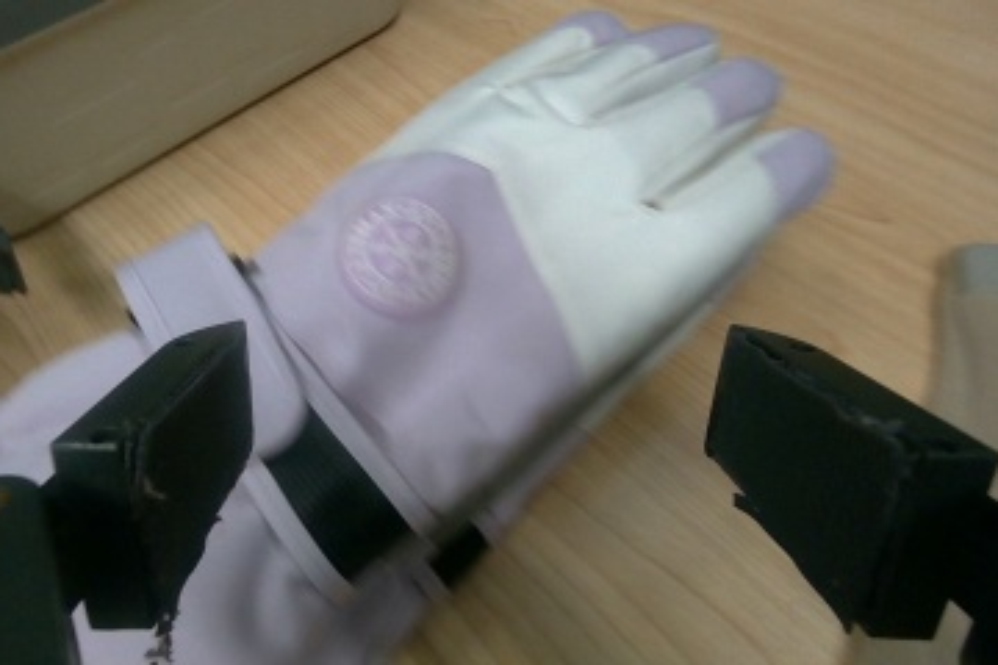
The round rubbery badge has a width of 27 millimetres.
